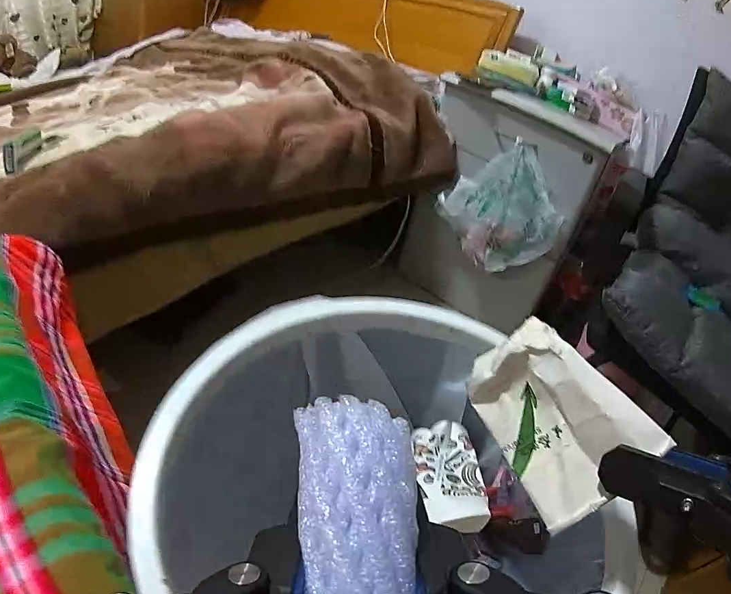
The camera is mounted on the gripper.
**distance camera the surface at column 297, row 532
Measure in inches.**
3

**I'd like to know which is nearer the camera: the surface at column 429, row 467 or the surface at column 470, row 224.**
surface at column 429, row 467

**Can you see a white bin? True or false?**
true

